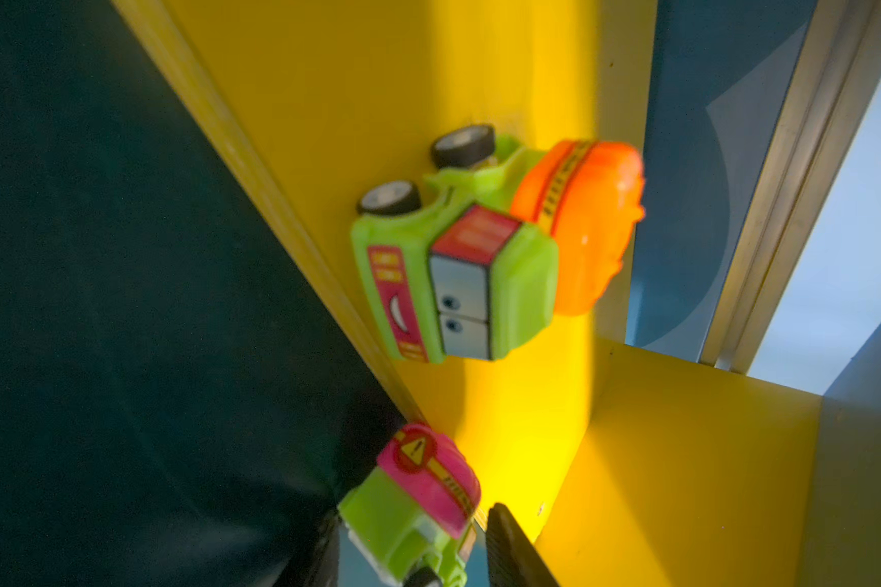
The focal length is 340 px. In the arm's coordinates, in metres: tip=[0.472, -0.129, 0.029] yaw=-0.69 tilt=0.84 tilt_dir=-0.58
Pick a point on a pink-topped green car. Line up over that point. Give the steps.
Pink-topped green car: at (406, 515)
Where the gripper would land: (412, 514)
Offset right in the image ≈ -0.012 m
Offset up in the image ≈ 0.017 m
Image right, in the arm's axes = (cos(yaw), sin(yaw)) = (cos(-0.69), sin(-0.69)) = (0.771, -0.637)
Image up, in the arm's axes = (-sin(yaw), cos(yaw)) = (0.637, 0.771)
Move = offset right * image right + offset up * image up = -0.012 * (0.771, -0.637) + 0.017 * (0.637, 0.771) = (0.002, 0.021) m
Goal = tip + move = (0.472, -0.129) + (0.002, 0.021) = (0.474, -0.108) m
Length of the move = sqrt(0.002^2 + 0.021^2) = 0.021 m
Lined up to begin with (within 0.02 m)? 0.021 >= 0.02, so no
